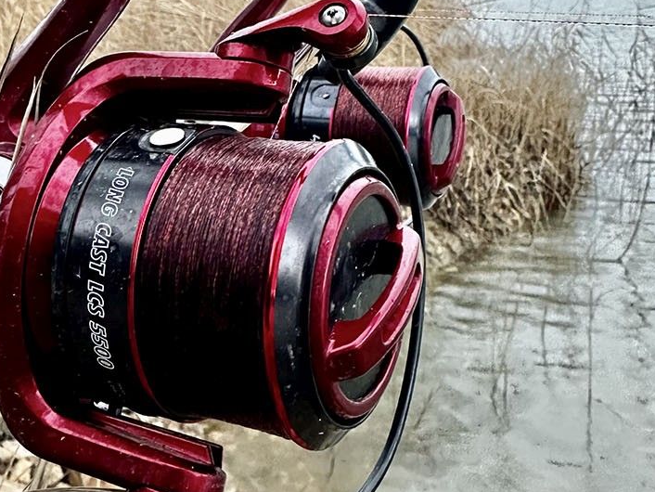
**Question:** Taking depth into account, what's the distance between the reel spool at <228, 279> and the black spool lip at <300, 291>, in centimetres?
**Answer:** About 1.9 centimeters

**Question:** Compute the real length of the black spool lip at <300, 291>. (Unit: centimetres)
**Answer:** About 7.2 centimeters

